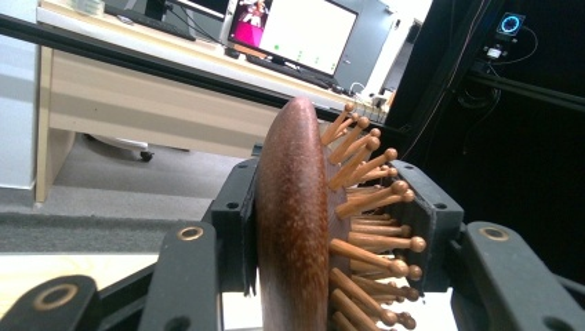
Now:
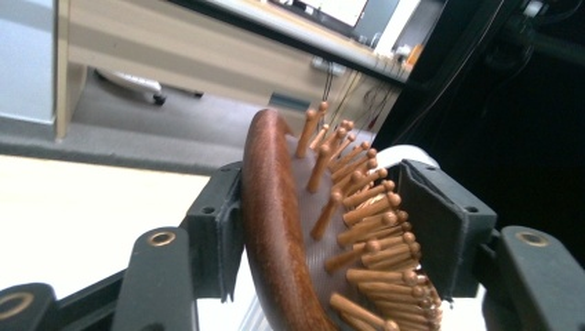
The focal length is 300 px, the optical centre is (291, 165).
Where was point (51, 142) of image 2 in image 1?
[29, 208]
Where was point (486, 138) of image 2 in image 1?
[470, 177]
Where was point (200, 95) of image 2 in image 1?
[187, 151]
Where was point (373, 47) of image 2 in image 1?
[351, 95]
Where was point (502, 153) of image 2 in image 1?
[488, 191]
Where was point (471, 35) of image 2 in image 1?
[439, 80]
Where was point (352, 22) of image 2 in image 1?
[331, 71]
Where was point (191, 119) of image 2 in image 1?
[177, 173]
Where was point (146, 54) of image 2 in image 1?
[127, 116]
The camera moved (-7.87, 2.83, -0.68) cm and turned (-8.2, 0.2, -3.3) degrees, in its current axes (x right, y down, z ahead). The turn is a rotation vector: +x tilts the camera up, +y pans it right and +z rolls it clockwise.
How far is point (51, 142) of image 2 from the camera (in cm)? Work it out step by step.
Same point in image 1: (29, 208)
Lens distortion: small
With the camera's turn undone = (29, 208) rotated by (8.2, -0.2, 3.3) degrees = (28, 150)
Parallax in x = 28 - 51 = -23 px
Pixels from centre = 28 - 291 = -263 px
Depth = (focal length × move right - pixels from centre × move ahead) / parallax = (300 × (-7.87) - (-263) × (-0.68)) / (-23) = (-2361 - 178.84) / (-23) = -2539.84 / (-23) = 110.4 cm
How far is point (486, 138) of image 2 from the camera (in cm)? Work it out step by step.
Same point in image 1: (470, 177)
Lens distortion: small
With the camera's turn undone = (470, 177) rotated by (8.2, -0.2, 3.3) degrees = (469, 144)
Parallax in x = 469 - 486 = -17 px
Pixels from centre = 469 - 291 = 178 px
Depth = (focal length × move right - pixels from centre × move ahead) / parallax = (300 × (-7.87) - 178 × (-0.68)) / (-17) = (-2361 - (-121.04)) / (-17) = -2239.96 / (-17) = 131.8 cm
